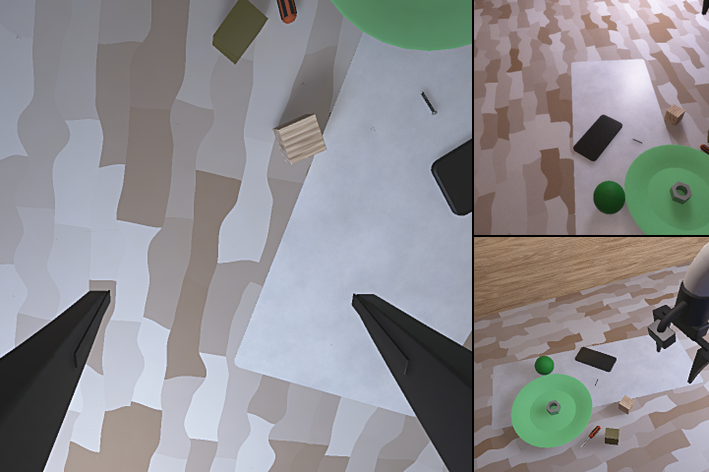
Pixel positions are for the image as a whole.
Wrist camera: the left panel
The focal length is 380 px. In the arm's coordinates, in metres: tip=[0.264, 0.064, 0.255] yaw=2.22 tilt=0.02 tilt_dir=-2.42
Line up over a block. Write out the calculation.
Block: pixel (300, 139)
Going straight down, the gripper lands at: (214, 182)
Offset right in the picture: about 0.079 m
Offset up in the picture: about 0.047 m
Picture right, in the arm's axes = (cos(yaw), sin(yaw)) = (cos(2.22), sin(2.22)) = (-0.605, 0.797)
Picture up, in the arm's axes = (-sin(yaw), cos(yaw)) = (-0.797, -0.605)
Move = offset right * picture right + offset up * picture up = 0.079 * (-0.605, 0.797) + 0.047 * (-0.797, -0.605) = (-0.085, 0.035) m
New position = tip + move = (0.264, 0.064) + (-0.085, 0.035) = (0.179, 0.099) m
Length of the move = sqrt((-0.085)^2 + 0.035^2) = 0.092 m
Lined up before the move (within 0.02 m)? 0.092 >= 0.02, so no
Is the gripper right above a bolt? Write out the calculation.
Bolt: pixel (429, 105)
Going straight down, the gripper lands at: (214, 182)
Offset right in the picture: about 0.210 m
Offset up in the picture: about 0.078 m
Picture right, in the arm's axes = (cos(yaw), sin(yaw)) = (cos(2.22), sin(2.22)) = (-0.605, 0.797)
Picture up, in the arm's axes = (-sin(yaw), cos(yaw)) = (-0.797, -0.605)
Move = offset right * picture right + offset up * picture up = 0.210 * (-0.605, 0.797) + 0.078 * (-0.797, -0.605) = (-0.189, 0.120) m
New position = tip + move = (0.264, 0.064) + (-0.189, 0.120) = (0.075, 0.184) m
Length of the move = sqrt((-0.189)^2 + 0.120^2) = 0.224 m
Lined up (within 0.02 m)? 0.224 >= 0.02, so no
